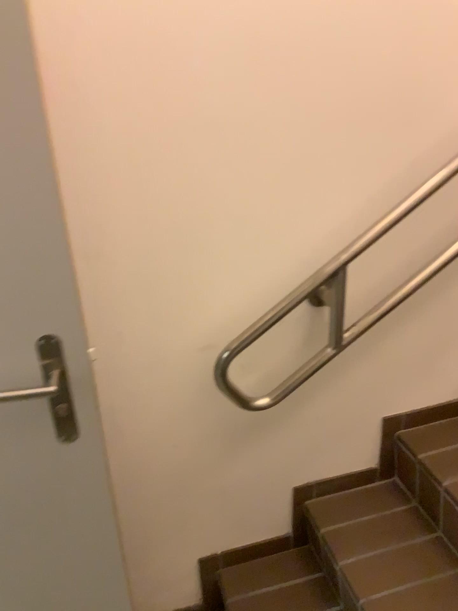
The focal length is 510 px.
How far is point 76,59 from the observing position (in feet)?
2.92

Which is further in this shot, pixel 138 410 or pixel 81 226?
pixel 138 410

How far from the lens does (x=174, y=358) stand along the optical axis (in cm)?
117

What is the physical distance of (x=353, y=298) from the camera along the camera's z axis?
4.07 feet

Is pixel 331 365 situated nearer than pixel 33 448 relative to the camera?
No

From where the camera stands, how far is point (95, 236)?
3.32 feet

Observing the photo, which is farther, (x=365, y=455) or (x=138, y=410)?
(x=365, y=455)

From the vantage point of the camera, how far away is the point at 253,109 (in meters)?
1.01

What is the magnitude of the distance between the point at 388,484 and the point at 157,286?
94 centimetres

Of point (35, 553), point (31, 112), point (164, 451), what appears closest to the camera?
point (31, 112)

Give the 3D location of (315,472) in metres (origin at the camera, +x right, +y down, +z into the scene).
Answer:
(0.25, 0.49, 1.45)

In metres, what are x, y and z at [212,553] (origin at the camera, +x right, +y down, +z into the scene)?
(-0.04, 0.73, 1.46)

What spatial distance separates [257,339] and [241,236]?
0.85 feet

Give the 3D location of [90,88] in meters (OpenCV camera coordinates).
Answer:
(-0.25, -0.38, 0.91)

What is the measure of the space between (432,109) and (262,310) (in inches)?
22.7

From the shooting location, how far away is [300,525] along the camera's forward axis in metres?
1.44

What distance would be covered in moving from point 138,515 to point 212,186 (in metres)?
0.86

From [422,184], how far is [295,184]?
0.90 feet

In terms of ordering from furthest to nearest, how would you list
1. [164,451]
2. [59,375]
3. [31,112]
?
1. [164,451]
2. [59,375]
3. [31,112]

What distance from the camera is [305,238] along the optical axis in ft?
3.79

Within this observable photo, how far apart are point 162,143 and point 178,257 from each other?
0.78ft

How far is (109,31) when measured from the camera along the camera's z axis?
0.88 metres

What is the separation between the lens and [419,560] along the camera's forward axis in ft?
4.19
